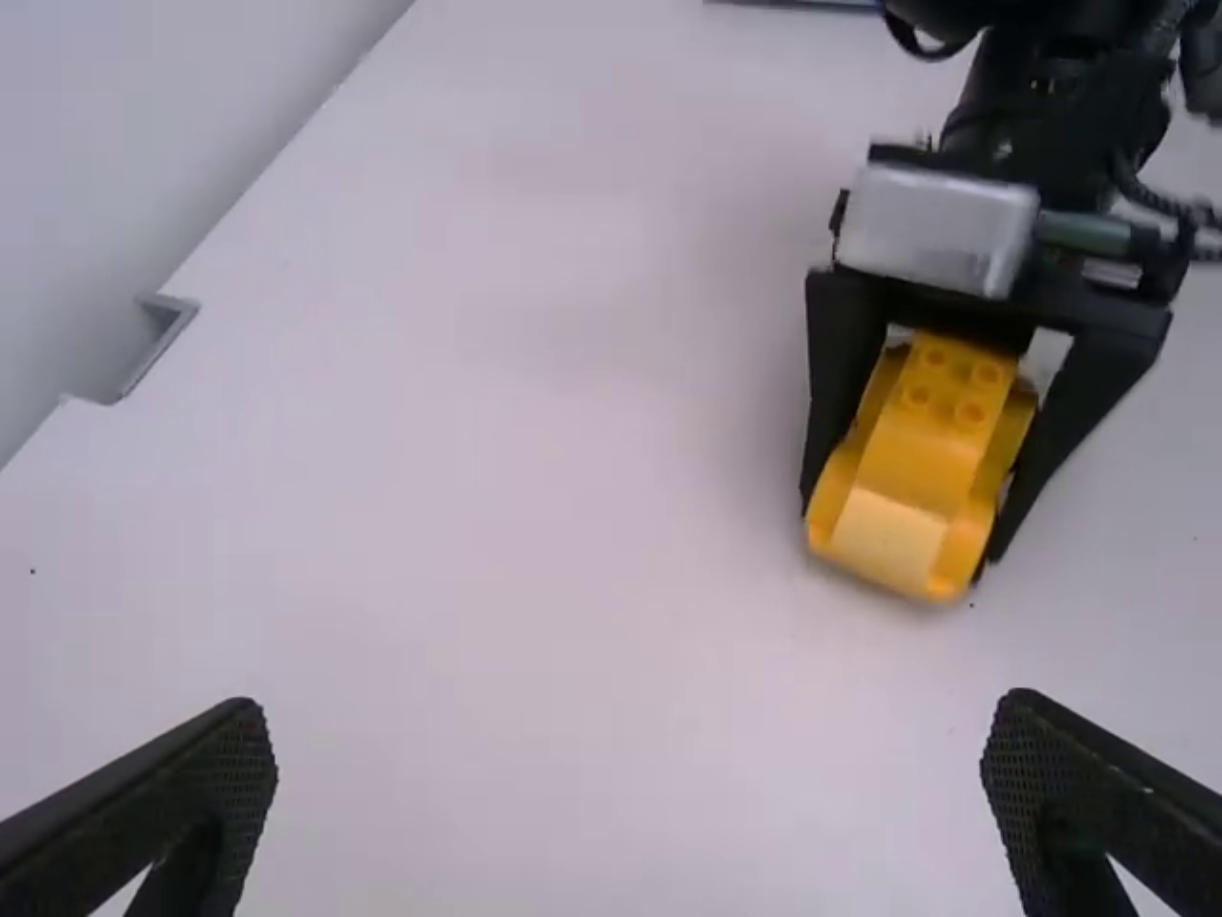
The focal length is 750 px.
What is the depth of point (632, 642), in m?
0.261
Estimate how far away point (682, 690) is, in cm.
25.1
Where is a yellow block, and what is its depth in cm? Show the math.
Location: (905, 501)
Endpoints: (877, 581), (964, 342)
Span in the image = √((964 - 877)² + (581 - 342)²) = 254 px
Real span ≈ 8.1 cm
Distance = focal length · real span / span in the image = 750 · 8.1 / 254 = 23.9 cm
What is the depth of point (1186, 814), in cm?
6.3
